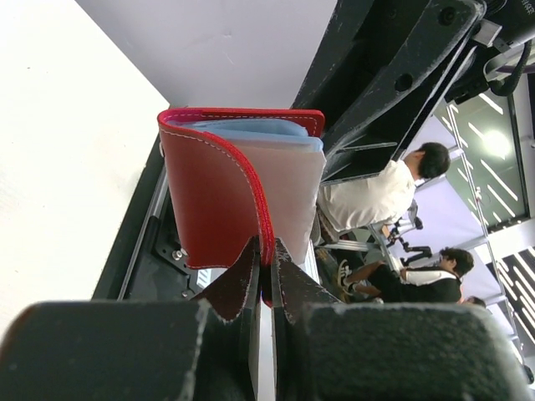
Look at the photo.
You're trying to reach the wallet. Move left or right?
left
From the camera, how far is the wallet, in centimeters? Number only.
12.8
